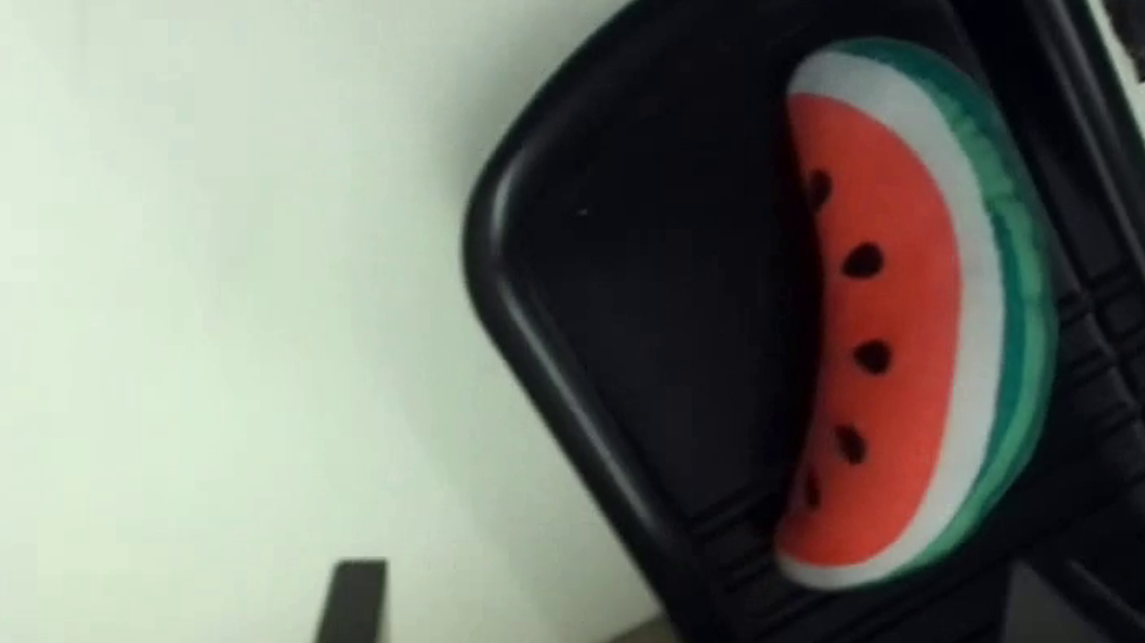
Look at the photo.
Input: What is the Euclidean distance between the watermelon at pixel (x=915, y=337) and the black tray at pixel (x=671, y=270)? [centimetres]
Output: Close to 6.1 cm.
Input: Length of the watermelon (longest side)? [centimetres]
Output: I'd guess 12.5 cm.
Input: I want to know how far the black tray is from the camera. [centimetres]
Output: That's 30.1 cm.
